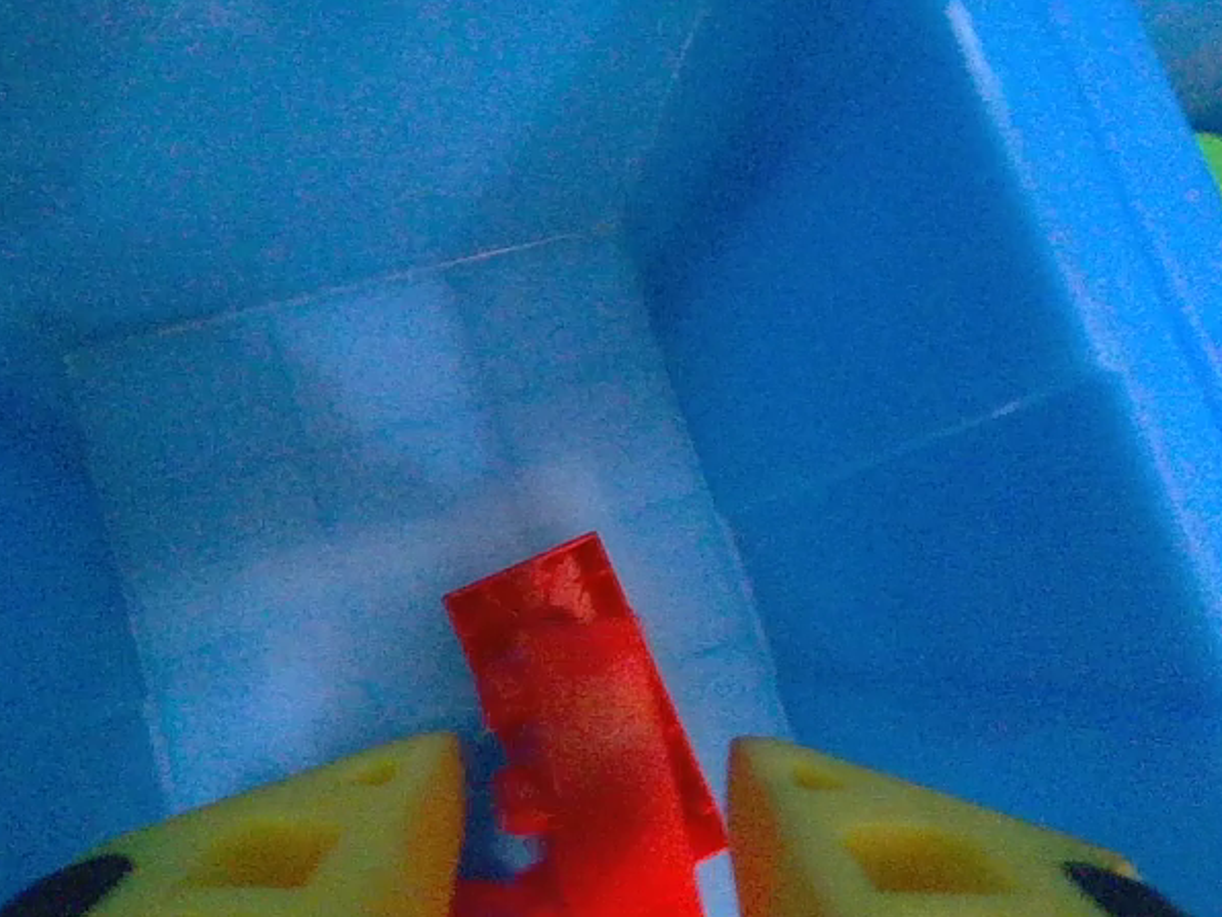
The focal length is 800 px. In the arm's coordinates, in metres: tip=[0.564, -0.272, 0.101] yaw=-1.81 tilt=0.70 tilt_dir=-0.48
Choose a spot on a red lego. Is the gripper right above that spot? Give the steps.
Red lego: at (577, 712)
Spot straight below the gripper: (577, 767)
Offset right in the picture ≈ 0.000 m
Offset up in the picture ≈ 0.007 m
Picture right, in the arm's axes = (cos(yaw), sin(yaw)) = (cos(-1.81), sin(-1.81)) = (-0.237, -0.972)
Picture up, in the arm's axes = (-sin(yaw), cos(yaw)) = (0.972, -0.237)
Move = offset right · picture right + offset up · picture up = 0.000 · (-0.237, -0.972) + 0.007 · (0.972, -0.237) = (0.007, -0.002) m
Target = tip + move = (0.564, -0.272) + (0.007, -0.002) = (0.571, -0.274) m
Distance to move = √(0.007² + (-0.002)²) = 0.007 m
Lined up (within 0.02 m)? 0.007 < 0.02, so yes
